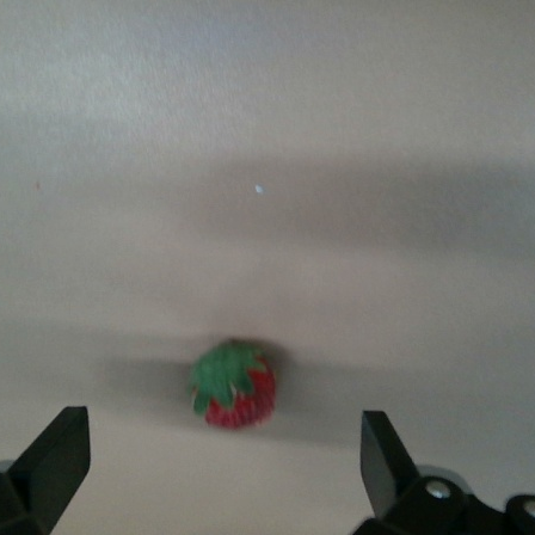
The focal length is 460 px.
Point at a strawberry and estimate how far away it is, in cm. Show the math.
Position in the image: (231, 379)
Edge pixels: (232, 340), (232, 428)
Size in pixels = 428 - 340 = 88 px
True size ≈ 3.1 cm
Depth = focal length × true size / size in pixels = 460 × 3.1 / 88 = 16.2 cm
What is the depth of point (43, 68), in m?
0.162
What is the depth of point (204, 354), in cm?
18.5
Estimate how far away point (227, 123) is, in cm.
16.3
